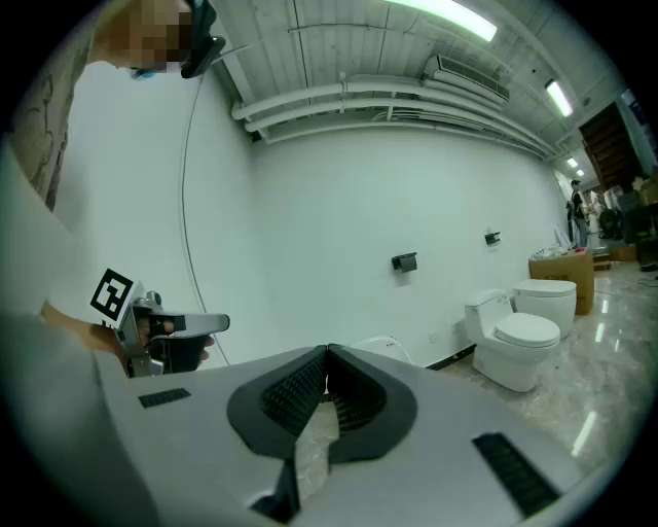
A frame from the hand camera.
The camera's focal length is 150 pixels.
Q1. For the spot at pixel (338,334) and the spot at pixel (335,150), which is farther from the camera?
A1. spot at pixel (335,150)

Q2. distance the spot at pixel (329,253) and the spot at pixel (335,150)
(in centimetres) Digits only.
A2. 102.7

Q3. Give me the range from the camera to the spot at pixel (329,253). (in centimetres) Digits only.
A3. 120.6

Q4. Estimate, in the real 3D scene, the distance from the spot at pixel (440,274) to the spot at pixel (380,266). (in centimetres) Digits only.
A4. 54.0

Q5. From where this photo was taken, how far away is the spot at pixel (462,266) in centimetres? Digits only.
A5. 114.2

